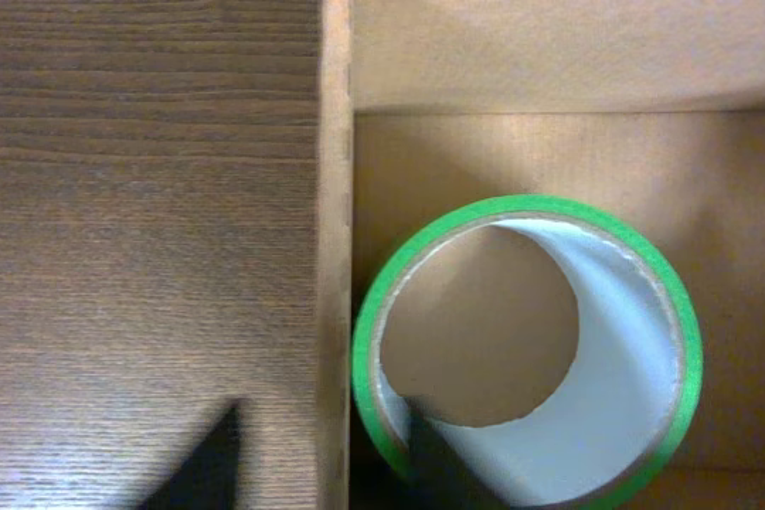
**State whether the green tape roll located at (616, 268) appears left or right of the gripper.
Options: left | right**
right

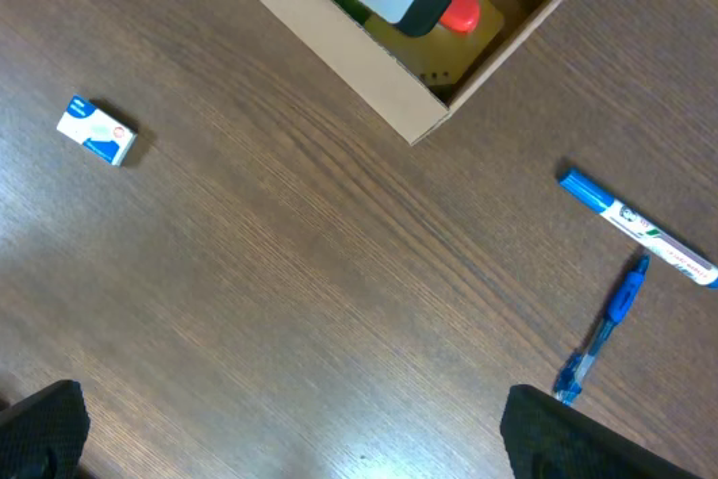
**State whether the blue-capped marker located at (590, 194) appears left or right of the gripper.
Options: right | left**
right

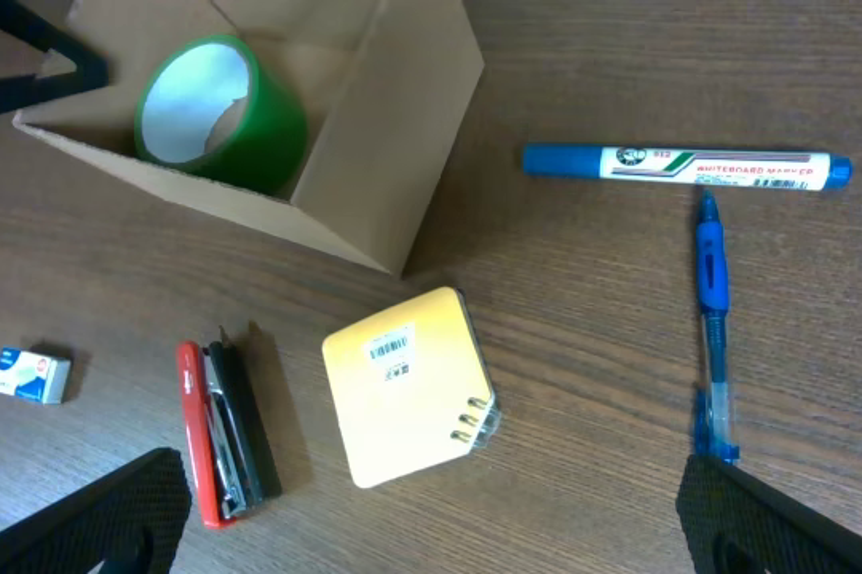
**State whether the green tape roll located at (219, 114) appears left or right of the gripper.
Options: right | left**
left

